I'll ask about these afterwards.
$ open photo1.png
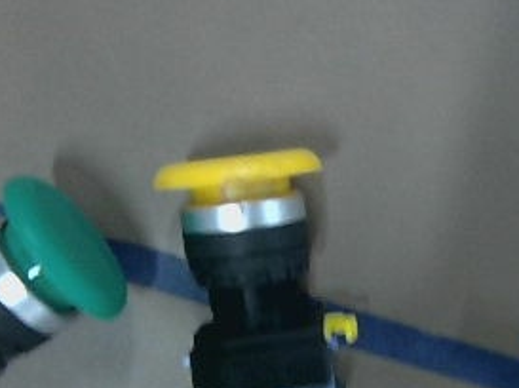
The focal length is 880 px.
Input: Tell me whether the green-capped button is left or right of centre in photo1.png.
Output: left
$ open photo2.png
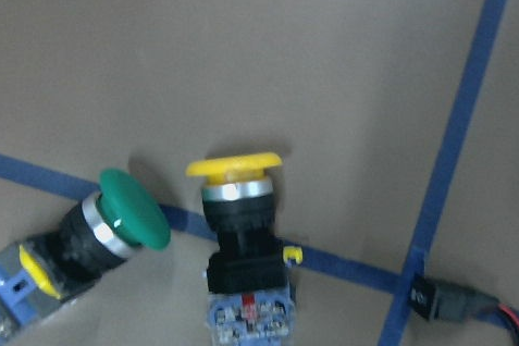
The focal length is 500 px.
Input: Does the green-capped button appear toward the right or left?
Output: left
